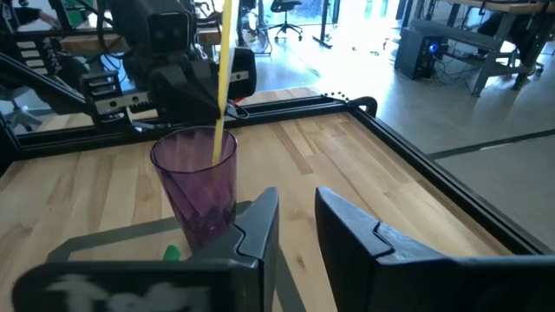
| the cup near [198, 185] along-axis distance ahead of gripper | 15.3cm |
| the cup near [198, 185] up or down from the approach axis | Down |
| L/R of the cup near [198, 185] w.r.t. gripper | Left |
